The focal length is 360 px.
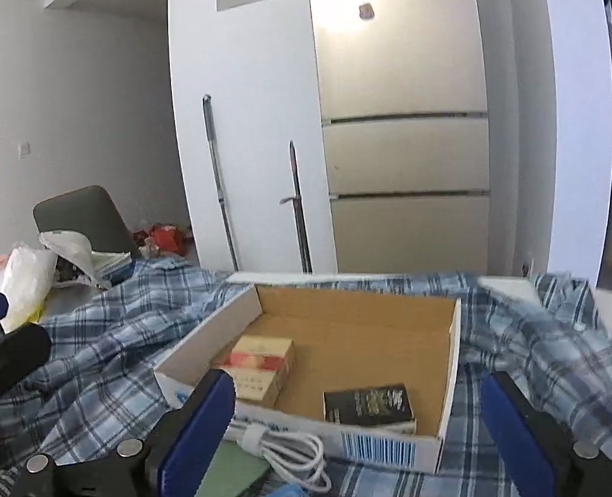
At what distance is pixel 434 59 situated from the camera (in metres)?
0.94

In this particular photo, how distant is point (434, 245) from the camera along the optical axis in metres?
1.13

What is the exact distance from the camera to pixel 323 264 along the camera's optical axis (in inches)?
72.16

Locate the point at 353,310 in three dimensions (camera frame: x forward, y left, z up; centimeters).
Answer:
(38.9, -5.2, -6.8)

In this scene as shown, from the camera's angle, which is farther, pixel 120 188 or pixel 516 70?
pixel 120 188

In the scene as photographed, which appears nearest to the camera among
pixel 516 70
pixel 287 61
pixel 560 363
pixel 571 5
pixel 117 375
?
pixel 560 363

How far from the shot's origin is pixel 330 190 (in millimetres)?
1182

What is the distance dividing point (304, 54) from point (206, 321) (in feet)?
4.97

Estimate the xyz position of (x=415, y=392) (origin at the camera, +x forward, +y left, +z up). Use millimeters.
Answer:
(276, -90, -121)

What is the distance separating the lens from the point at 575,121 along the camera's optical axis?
2.990 ft

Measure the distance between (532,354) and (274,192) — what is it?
162.2cm

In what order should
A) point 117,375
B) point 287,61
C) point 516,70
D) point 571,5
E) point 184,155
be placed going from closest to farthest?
point 117,375 < point 571,5 < point 516,70 < point 287,61 < point 184,155

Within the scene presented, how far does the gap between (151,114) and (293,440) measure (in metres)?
3.62

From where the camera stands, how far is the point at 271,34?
151.9 centimetres

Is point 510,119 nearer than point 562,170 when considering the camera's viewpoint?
No

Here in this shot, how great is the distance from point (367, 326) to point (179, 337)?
8.98 inches

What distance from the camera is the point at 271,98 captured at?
5.344 ft

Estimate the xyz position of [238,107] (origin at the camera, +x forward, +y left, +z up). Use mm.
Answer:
(1691, 347, 701)

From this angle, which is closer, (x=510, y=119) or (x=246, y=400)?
(x=246, y=400)

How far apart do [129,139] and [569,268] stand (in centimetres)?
338.3

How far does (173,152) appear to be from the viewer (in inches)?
136.83

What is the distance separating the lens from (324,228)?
177.3 centimetres

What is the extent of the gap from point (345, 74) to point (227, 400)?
3.659ft
